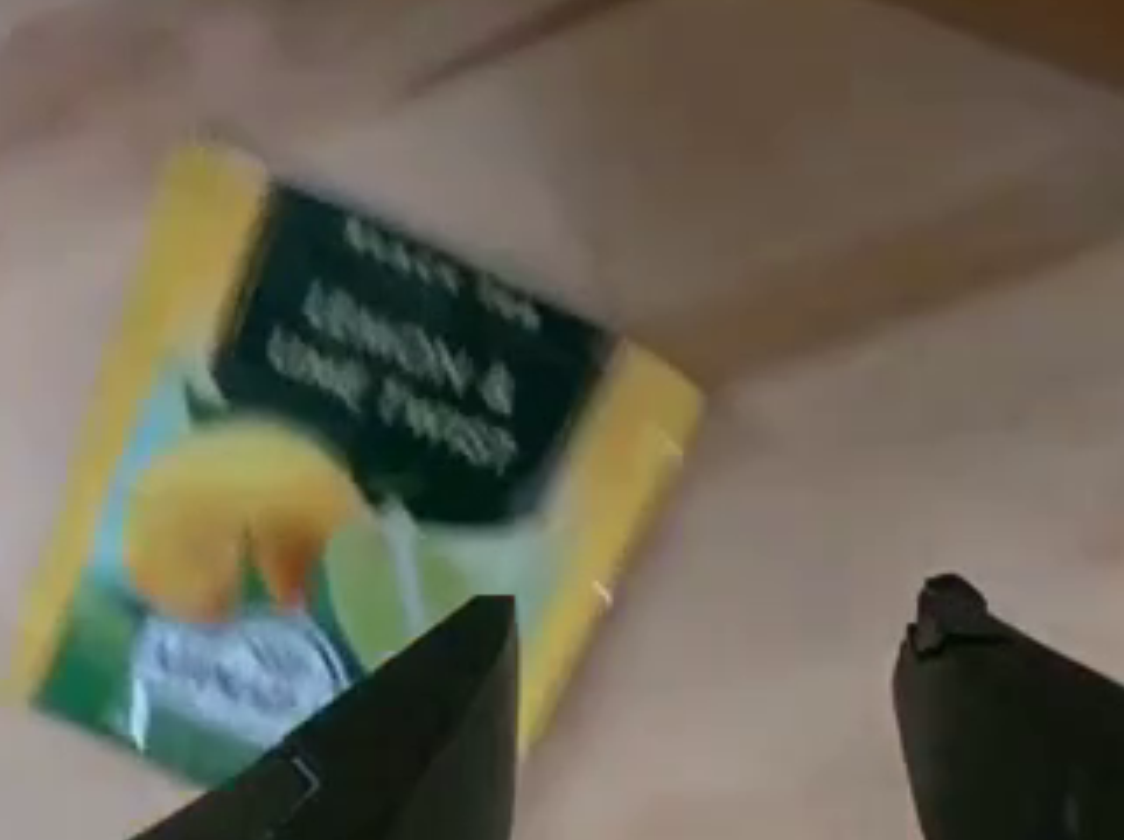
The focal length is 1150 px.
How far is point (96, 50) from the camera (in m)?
0.126
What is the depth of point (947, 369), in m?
0.132
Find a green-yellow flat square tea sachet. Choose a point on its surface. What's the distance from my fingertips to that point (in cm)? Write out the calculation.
Where the fingertips would meet: at (730, 658), depth ≈ 10.9 cm
Green-yellow flat square tea sachet: at (351, 470), depth ≈ 13.5 cm
Ahead = object depth − fingertip depth = 13.5 − 10.9 = 2.6 cm
Right of the fingertips ≈ -4.2 cm
Down from the fingertips ≈ -1.8 cm
Straight-line distance = √(ahead² + right² + down²) = √(2.6² + (-4.2)² + (-1.8)²) = 5.3 cm
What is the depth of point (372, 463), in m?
0.135
